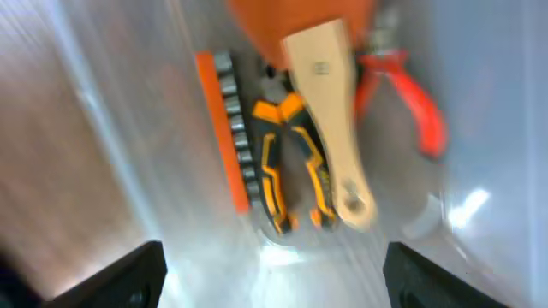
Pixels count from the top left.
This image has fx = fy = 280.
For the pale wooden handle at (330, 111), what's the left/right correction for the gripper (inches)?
Right: 1.5 in
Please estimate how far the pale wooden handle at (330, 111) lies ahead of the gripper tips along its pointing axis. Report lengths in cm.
Roughly 10.5 cm
